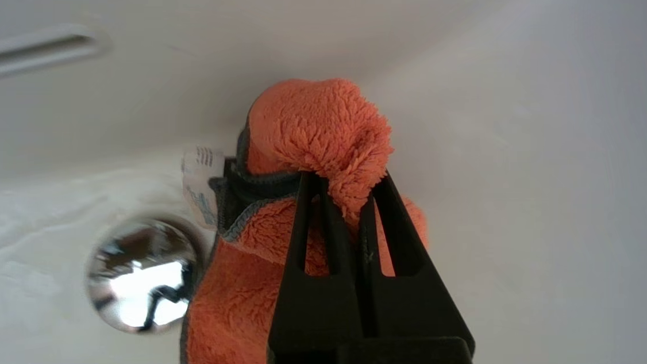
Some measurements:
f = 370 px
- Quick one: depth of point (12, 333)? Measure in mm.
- 241 mm
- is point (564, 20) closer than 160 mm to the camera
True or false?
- False
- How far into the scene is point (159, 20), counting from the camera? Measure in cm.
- 16.9 cm
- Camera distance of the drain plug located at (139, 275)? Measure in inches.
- 9.9 in
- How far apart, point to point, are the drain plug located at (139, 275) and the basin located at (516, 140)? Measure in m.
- 0.267 m
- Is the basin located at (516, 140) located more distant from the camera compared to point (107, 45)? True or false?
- True
